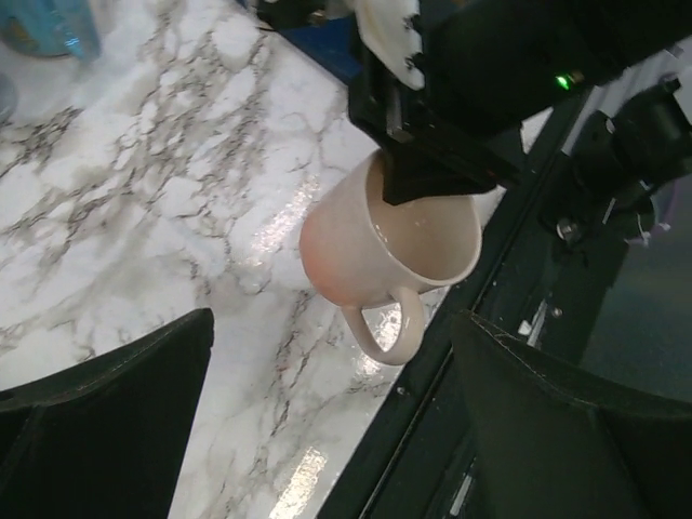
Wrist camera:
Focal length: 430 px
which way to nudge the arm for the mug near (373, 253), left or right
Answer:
right
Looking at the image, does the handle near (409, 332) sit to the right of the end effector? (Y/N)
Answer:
Y
